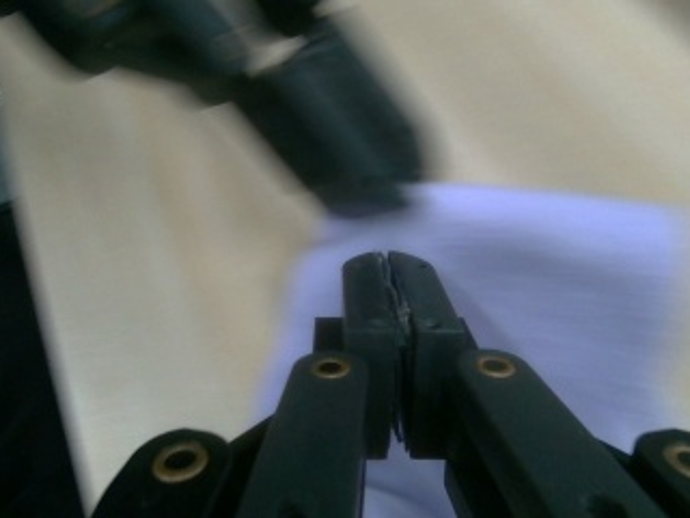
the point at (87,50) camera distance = 68 mm.
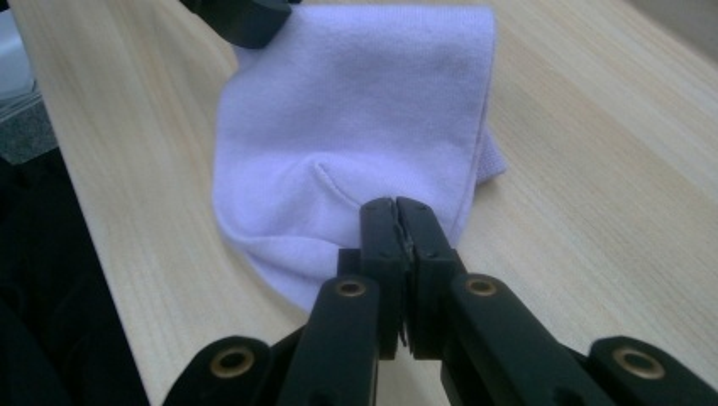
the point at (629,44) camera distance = 153 mm.
